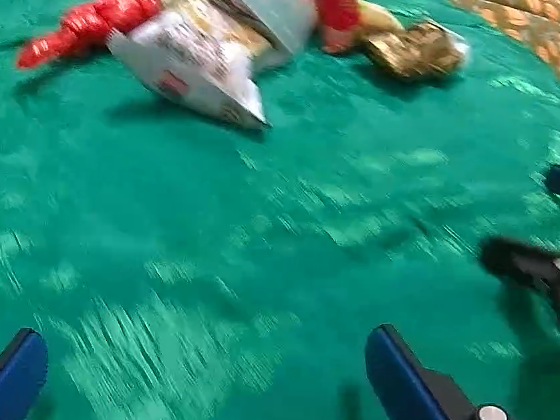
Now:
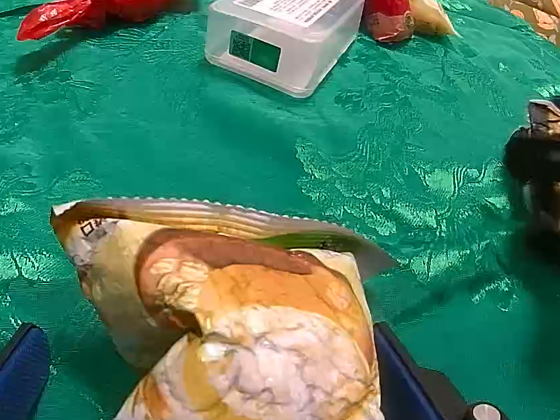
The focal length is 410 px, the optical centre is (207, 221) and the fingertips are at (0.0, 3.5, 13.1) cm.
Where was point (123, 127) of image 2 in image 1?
[104, 137]
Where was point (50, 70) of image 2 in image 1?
[43, 93]
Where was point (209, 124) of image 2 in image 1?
[170, 132]
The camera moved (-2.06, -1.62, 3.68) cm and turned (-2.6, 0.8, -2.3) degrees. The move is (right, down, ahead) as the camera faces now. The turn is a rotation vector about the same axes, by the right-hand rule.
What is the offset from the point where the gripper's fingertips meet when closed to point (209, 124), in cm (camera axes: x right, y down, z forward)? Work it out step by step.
Match in image 1: (170, 132)
Lens distortion: small
Corrected for the turn = (170, 132) rotated by (2.6, -0.8, 2.3) degrees = (168, 111)
Shift in x = 168 − 209 = -41 px
Pixels from centre = 168 − 207 = -39 px
Depth = (focal length × move right − pixels from centre × move ahead) / shift = (410 × (-2.06) − (-39) × 3.68) / (-41) = (-844.6 − (-143.52)) / (-41) = -701.08 / (-41) = 17.1 cm
Right of the camera = (x − centre x) × depth / focal length = (209 − 207) × 17.1 / 410 = 0.1 cm
Down from the camera = (y − centre y) × depth / focal length = (124 − 221) × 17.1 / 410 = -4.0 cm
From the fingertips = (right, down, depth) − fingertips = (0.1, -4.0, 17.1) − (0.0, 3.5, 13.1) = (0.1, -7.5, 4.0) cm
Between the fingers? no
